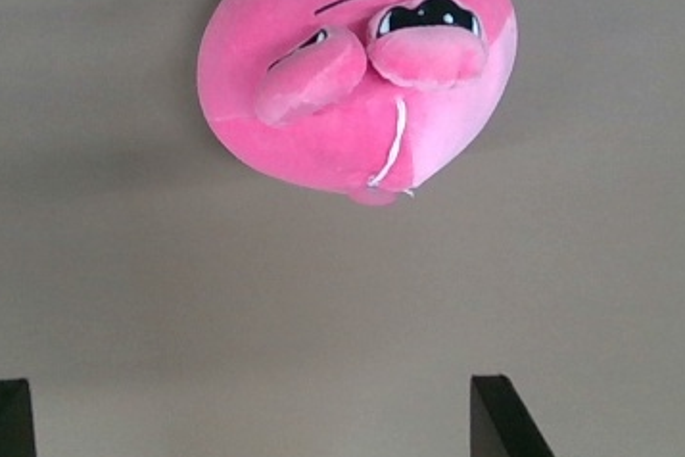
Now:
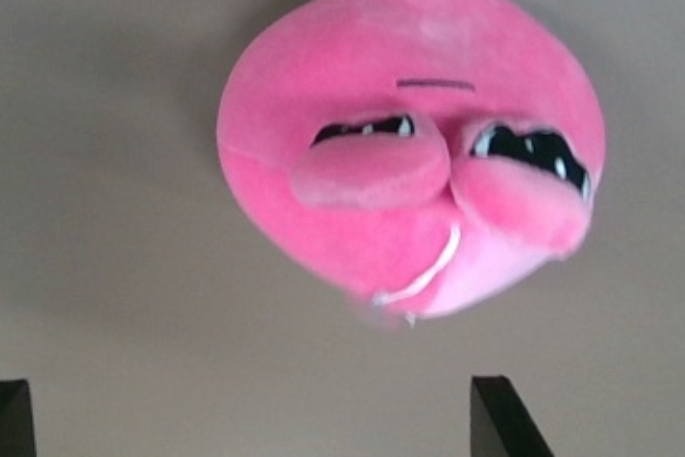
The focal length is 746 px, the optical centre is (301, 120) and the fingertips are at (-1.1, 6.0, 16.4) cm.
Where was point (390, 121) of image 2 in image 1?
[311, 39]
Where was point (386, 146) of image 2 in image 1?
[307, 53]
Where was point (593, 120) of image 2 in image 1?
out of view
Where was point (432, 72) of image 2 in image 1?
out of view
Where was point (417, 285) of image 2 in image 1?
[391, 156]
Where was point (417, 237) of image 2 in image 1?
[374, 120]
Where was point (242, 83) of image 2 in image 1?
[205, 66]
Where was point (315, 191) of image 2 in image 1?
[273, 109]
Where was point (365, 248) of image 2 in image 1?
[341, 146]
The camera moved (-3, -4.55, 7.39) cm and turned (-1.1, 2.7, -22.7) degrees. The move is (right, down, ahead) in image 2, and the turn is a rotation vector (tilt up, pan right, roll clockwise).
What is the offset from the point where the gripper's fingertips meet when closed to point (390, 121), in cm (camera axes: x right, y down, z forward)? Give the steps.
Same point in image 1: (311, 39)
Lens distortion: small
Without the rotation = (311, 39) rotated by (1.1, -2.7, 22.7) degrees = (310, 28)
Shift in y = 28 − 121 = -93 px
Pixels from centre = 28 − 120 = -92 px
Depth = (focal length × move down − pixels from centre × move ahead) / shift = (746 × (-4.55) − (-92) × 7.39) / (-93) = (-3394.3 − (-679.88)) / (-93) = -2714.42 / (-93) = 29.2 cm
Right of the camera = (x − centre x) × depth / focal length = (390 − 301) × 29.2 / 746 = 3.5 cm
Down from the camera = (y − centre y) × depth / focal length = (121 − 120) × 29.2 / 746 = 0.0 cm
From the fingertips = (right, down, depth) − fingertips = (3.5, 0.0, 29.2) − (-1.1, 6.0, 16.4) = (4.6, -6.0, 12.8) cm
Between the fingers? no
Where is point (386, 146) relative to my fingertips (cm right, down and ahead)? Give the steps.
Same point in image 1: (307, 53)
Lens distortion: small
Without the rotation = (307, 53) rotated by (1.1, -2.7, 22.7) degrees = (301, 40)
Shift in y = 40 − 146 = -106 px
Pixels from centre = 40 − 120 = -80 px
Depth = (focal length × move down − pixels from centre × move ahead) / shift = (746 × (-4.55) − (-80) × 7.39) / (-106) = (-3394.3 − (-591.2)) / (-106) = -2803.1 / (-106) = 26.4 cm
Right of the camera = (x − centre x) × depth / focal length = (386 − 301) × 26.4 / 746 = 3.0 cm
Down from the camera = (y − centre y) × depth / focal length = (146 − 120) × 26.4 / 746 = 0.9 cm
From the fingertips = (right, down, depth) − fingertips = (3.0, 0.9, 26.4) − (-1.1, 6.0, 16.4) = (4.1, -5.1, 10.0) cm
Between the fingers? no
